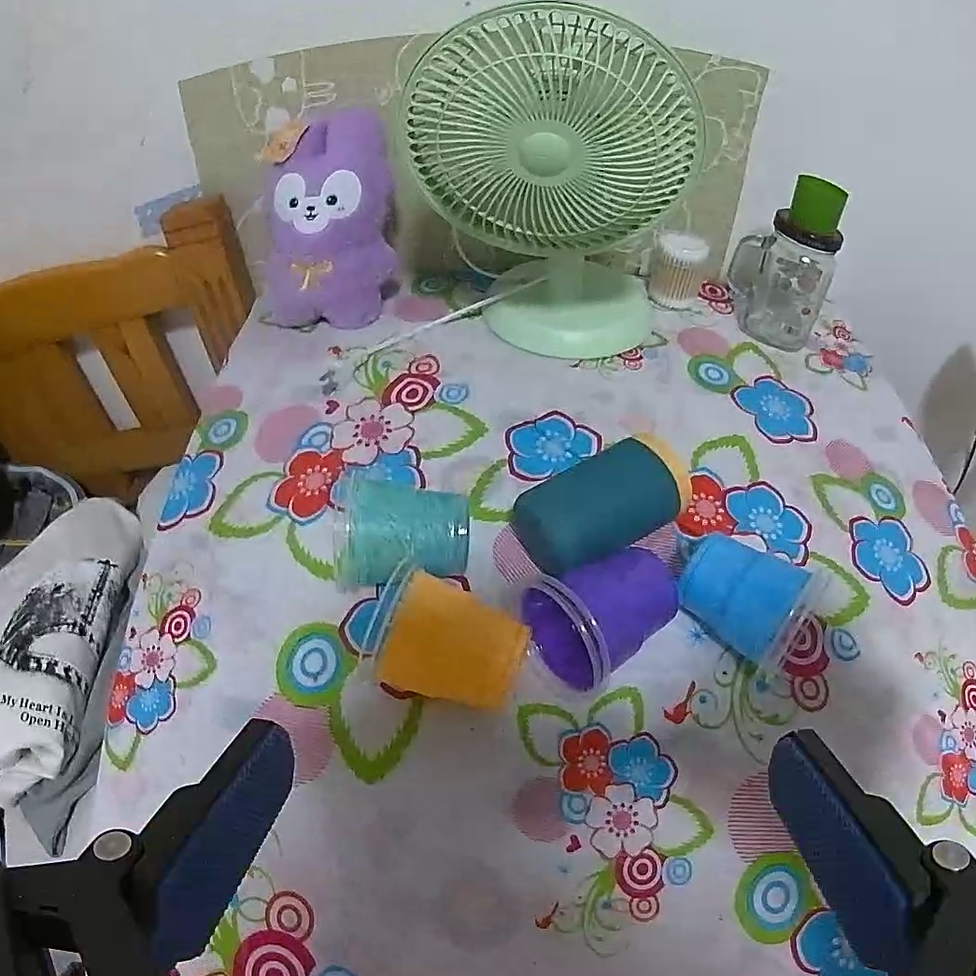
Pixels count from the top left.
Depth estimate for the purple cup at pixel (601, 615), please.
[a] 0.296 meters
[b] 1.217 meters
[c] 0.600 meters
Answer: a
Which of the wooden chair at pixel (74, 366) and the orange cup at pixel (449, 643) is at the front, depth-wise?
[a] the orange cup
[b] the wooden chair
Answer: a
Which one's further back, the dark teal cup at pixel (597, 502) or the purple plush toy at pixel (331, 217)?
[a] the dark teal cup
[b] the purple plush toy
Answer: b
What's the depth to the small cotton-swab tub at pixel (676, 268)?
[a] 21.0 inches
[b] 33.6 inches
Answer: a
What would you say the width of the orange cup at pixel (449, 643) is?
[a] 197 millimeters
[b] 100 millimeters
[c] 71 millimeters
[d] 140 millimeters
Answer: c
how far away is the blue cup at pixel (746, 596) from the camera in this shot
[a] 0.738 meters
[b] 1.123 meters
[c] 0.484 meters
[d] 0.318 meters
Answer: d
